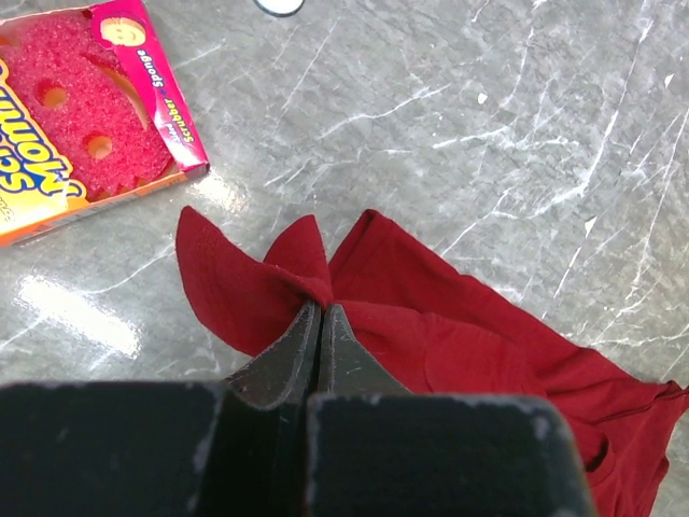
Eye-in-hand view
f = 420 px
Q: The spot at pixel (607, 205) further away than the spot at pixel (18, 127)? Yes or no?
A: yes
Q: Where along the depth axis is the spot at pixel (228, 301), counting from the camera?
A: 6.5 inches
Q: 30 inches — is the spot at pixel (637, 334) closer than that to the camera? Yes or no?
A: yes
Q: I'd like the distance from the camera to the spot at pixel (332, 110).
A: 12.9 inches
Q: Estimate depth: the spot at pixel (480, 197).
A: 15.0 inches
